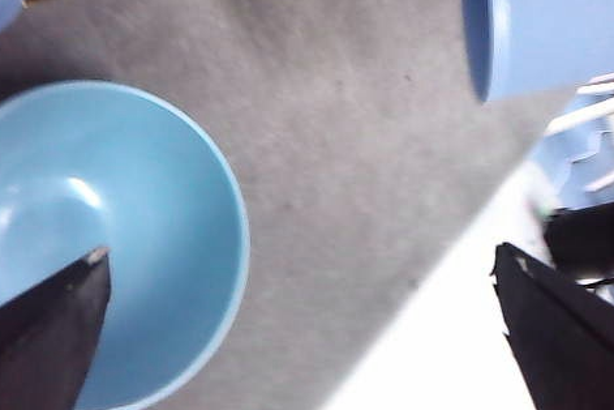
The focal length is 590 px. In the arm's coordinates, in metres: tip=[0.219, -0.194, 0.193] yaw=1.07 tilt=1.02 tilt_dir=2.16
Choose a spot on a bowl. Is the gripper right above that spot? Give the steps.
Bowl: at (72, 238)
Where the gripper would land: (51, 356)
Gap right in the picture ≈ -0.005 m (as if seen from straight overhead; perspective puts the point's pixel right of the landing spot)
Gap up in the picture ≈ 0.046 m
Picture right, in the arm's axes = (cos(yaw), sin(yaw)) = (cos(1.07), sin(1.07)) = (0.480, 0.877)
Picture up, in the arm's axes = (-sin(yaw), cos(yaw)) = (-0.877, 0.480)
Move = gap right × picture right + gap up × picture up = -0.005 × (0.480, 0.877) + 0.046 × (-0.877, 0.480) = (-0.043, 0.018) m
Target = tip + move = (0.219, -0.194) + (-0.043, 0.018) = (0.176, -0.176) m
Length of the move = √((-0.043)² + 0.018²) = 0.047 m
Lined up (within 0.02 m)? 0.047 ≥ 0.02, so no
